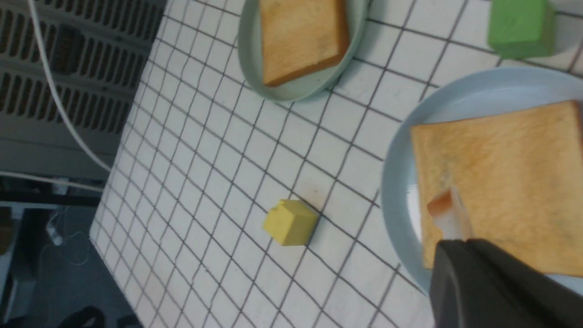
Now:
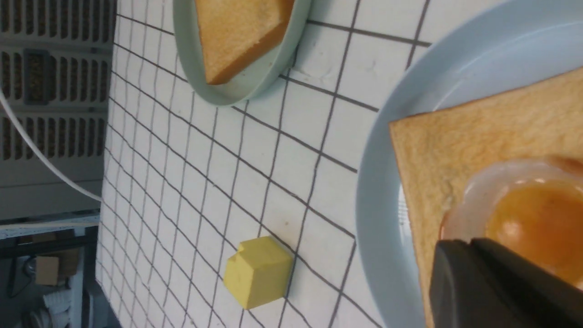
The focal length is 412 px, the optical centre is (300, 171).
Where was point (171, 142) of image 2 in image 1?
[209, 125]
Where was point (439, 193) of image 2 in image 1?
[438, 170]
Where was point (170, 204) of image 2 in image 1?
[198, 174]
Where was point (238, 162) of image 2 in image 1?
[277, 145]
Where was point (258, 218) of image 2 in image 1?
[290, 187]
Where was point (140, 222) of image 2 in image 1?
[160, 188]
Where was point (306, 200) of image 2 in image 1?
[335, 175]
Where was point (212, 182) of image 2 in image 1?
[247, 158]
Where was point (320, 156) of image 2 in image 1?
[351, 146]
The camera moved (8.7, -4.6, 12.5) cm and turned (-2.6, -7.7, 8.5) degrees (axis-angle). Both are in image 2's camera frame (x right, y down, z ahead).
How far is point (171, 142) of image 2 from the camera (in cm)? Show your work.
Same point in image 1: (209, 125)
Lens distortion: small
Corrected for the turn = (209, 125) rotated by (2.6, 7.7, -8.5) degrees = (258, 117)
Shift in x = 258 - 171 = 87 px
Pixels from centre = 258 - 300 = -42 px
Depth = (focal length * move right - pixels from centre * move ahead) / shift = (412 * 8.7 - (-42) * 12.5) / 87 = (3584.4 - (-525)) / 87 = 4109.4 / 87 = 47.2 cm
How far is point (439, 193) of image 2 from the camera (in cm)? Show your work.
Same point in image 1: (438, 170)
Lens distortion: small
Corrected for the turn = (438, 170) rotated by (2.6, 7.7, -8.5) degrees = (500, 125)
Shift in y = 125 - 193 = -68 px
Pixels from centre = 125 - 171 = -46 px
Depth = (focal length * move down - pixels from centre * move ahead) / shift = (412 * (-4.6) - (-46) * 12.5) / (-68) = (-1895.2 - (-575)) / (-68) = -1320.2 / (-68) = 19.4 cm
